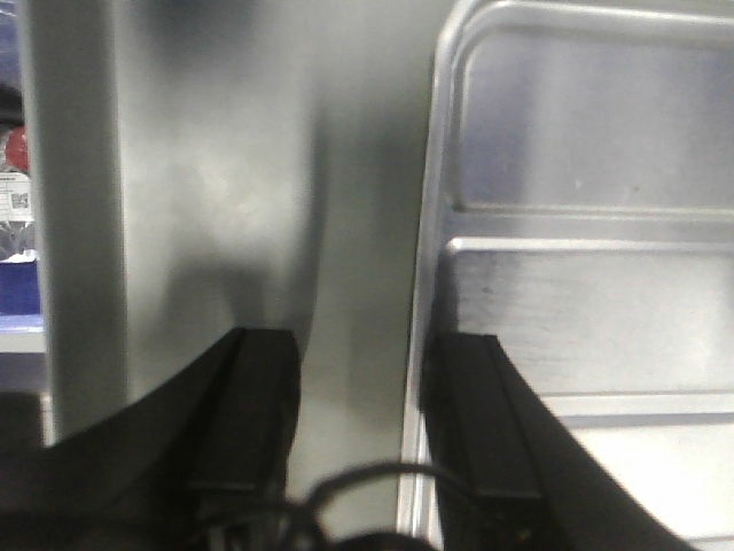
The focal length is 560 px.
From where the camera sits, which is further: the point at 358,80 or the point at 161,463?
the point at 358,80

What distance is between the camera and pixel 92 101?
0.358 feet

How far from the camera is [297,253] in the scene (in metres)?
0.12

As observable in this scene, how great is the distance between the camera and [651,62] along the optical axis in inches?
4.53

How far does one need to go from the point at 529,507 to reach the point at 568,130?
7.6cm

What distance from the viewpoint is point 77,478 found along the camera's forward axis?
65 mm

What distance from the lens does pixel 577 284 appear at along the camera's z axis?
127 mm

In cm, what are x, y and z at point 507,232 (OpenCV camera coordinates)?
(3.3, -0.4, 12.3)

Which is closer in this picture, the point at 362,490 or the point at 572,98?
the point at 572,98

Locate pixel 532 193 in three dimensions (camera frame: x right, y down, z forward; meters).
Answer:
(0.038, -0.012, 0.121)

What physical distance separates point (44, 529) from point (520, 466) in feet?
0.19

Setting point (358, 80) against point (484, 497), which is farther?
point (358, 80)

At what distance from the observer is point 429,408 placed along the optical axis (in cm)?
12.0

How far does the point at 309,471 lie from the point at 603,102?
0.350ft

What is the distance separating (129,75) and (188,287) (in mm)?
45

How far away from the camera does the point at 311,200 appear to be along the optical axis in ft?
0.40

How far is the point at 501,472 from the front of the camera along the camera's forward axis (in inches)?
3.05

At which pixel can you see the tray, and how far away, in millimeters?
(574, 299), 128 millimeters
